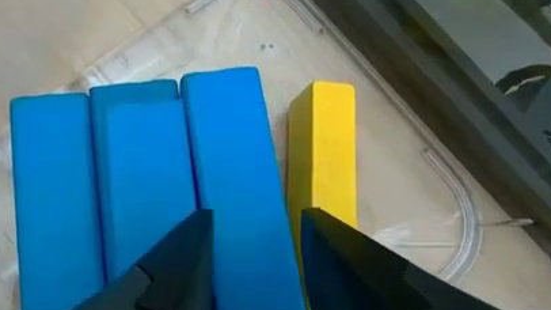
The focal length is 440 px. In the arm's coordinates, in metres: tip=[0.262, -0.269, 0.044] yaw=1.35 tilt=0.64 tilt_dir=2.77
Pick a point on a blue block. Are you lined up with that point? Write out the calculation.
Blue block: pixel (239, 178)
Going straight down, the gripper lands at: (246, 233)
Gap right in the image ≈ -0.003 m
Gap up in the image ≈ 0.016 m
Image right, in the arm's axes = (cos(yaw), sin(yaw)) = (cos(1.35), sin(1.35)) = (0.219, 0.976)
Image up, in the arm's axes = (-sin(yaw), cos(yaw)) = (-0.976, 0.219)
Move = gap right * image right + gap up * image up = -0.003 * (0.219, 0.976) + 0.016 * (-0.976, 0.219) = (-0.016, 0.001) m
Goal = tip + move = (0.262, -0.269) + (-0.016, 0.001) = (0.246, -0.268) m
Length of the move = sqrt((-0.016)^2 + 0.001^2) = 0.016 m
Lined up (within 0.02 m)? 0.016 < 0.02, so yes
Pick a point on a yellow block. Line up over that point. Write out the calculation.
Yellow block: pixel (320, 163)
Going straight down, the gripper lands at: (246, 233)
Gap right in the image ≈ 0.026 m
Gap up in the image ≈ 0.023 m
Image right, in the arm's axes = (cos(yaw), sin(yaw)) = (cos(1.35), sin(1.35)) = (0.219, 0.976)
Image up, in the arm's axes = (-sin(yaw), cos(yaw)) = (-0.976, 0.219)
Move = gap right * image right + gap up * image up = 0.026 * (0.219, 0.976) + 0.023 * (-0.976, 0.219) = (-0.017, 0.030) m
Goal = tip + move = (0.262, -0.269) + (-0.017, 0.030) = (0.245, -0.239) m
Length of the move = sqrt((-0.017)^2 + 0.030^2) = 0.034 m
Lined up before moving (within 0.02 m)? 0.034 >= 0.02, so no
